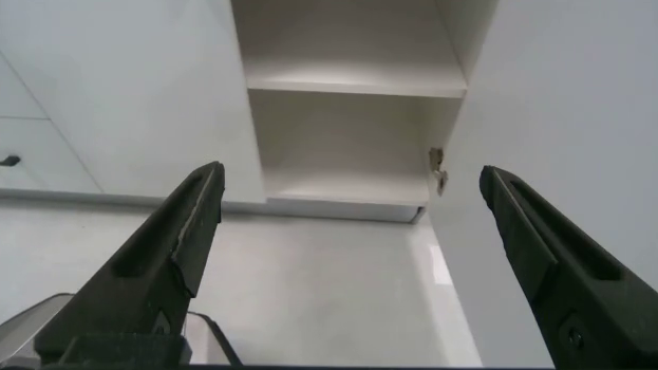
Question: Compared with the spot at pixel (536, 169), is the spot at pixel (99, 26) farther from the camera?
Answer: Yes

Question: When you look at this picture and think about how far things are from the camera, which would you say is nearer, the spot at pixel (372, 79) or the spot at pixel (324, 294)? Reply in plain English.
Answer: Weighing the spot at pixel (372, 79) against the spot at pixel (324, 294) for camera distance, the nearer is the spot at pixel (372, 79).

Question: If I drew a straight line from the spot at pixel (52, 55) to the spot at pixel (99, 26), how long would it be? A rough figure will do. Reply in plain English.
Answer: A string stretched from the spot at pixel (52, 55) to the spot at pixel (99, 26) would measure 112 millimetres.

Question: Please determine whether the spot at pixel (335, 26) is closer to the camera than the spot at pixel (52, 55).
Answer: No

